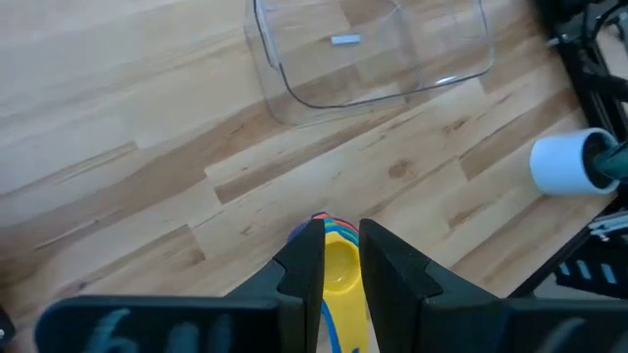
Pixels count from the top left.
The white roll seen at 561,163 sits 18.6 inches from the camera.
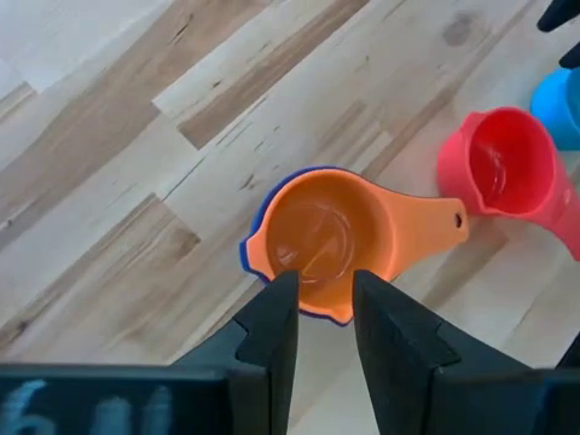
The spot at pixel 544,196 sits 10.6 inches from the camera.
